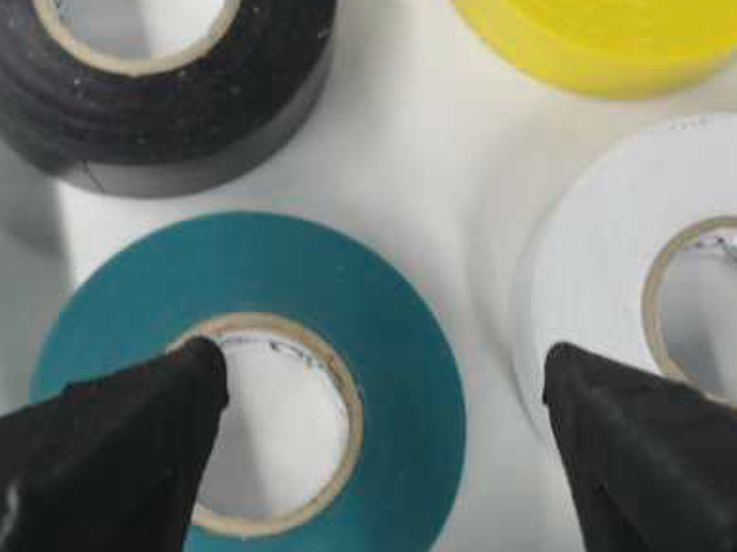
Query: How far back from the lens is the surface at column 387, row 537? Answer in centimeters. No need to be exact. Spell it out.
Result: Twenty centimetres.
Query: Taking the surface at column 216, row 393 as the closer one, how much farther is the surface at column 332, row 231? Answer in centimeters. No need to be exact. Spell it out.
Result: Six centimetres.
Query: how far away is the surface at column 534, row 343 from the camera in this shot
Answer in centimeters. No need to be exact. Spell it out.
Result: Twenty-one centimetres.
Query: Compute the depth of the surface at column 438, row 368 in camera coordinates. Answer in centimeters. No need to be exact. Spell it out.
Result: Twenty-one centimetres.
Query: Along the viewing direction, how far away is the surface at column 362, row 202? Answer in centimeters. No need to be exact. Spell it out.
Result: Twenty-three centimetres.
Query: Depth of the surface at column 288, row 10 from the viewer? Answer in centimeters. No need to be exact. Spell it out.
Result: Twenty-two centimetres.
